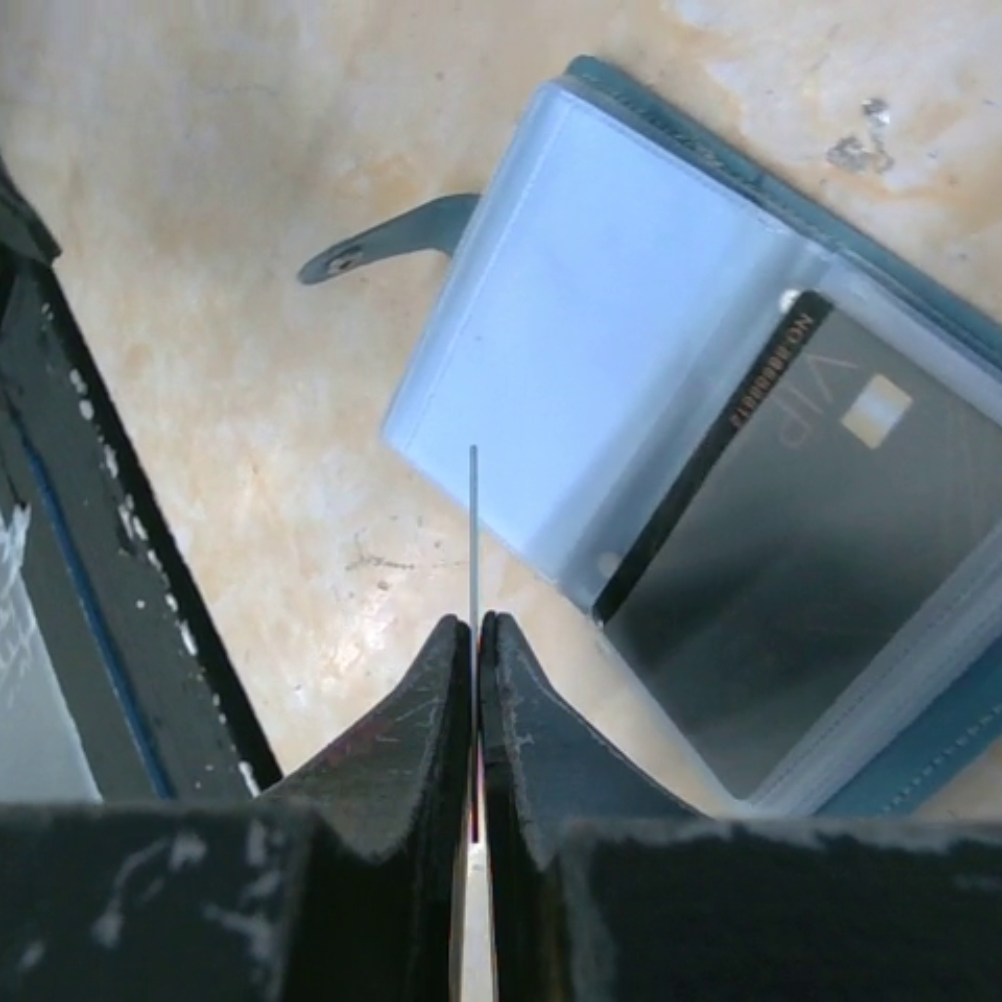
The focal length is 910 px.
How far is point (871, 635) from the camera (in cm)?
15.7
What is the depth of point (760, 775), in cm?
17.3
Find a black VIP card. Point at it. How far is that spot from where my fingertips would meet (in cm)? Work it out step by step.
Where the fingertips would meet: pixel (479, 632), depth ≈ 14.9 cm
Black VIP card: pixel (850, 481), depth ≈ 15.9 cm
Forward = object depth − fingertip depth = 15.9 − 14.9 = 1.0 cm
Right of the fingertips ≈ 6.5 cm
Down from the fingertips ≈ -2.5 cm
Total distance = √(forward² + right² + down²) = √(1.0² + 6.5² + (-2.5)²) = 7.0 cm
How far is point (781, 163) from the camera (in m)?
0.181
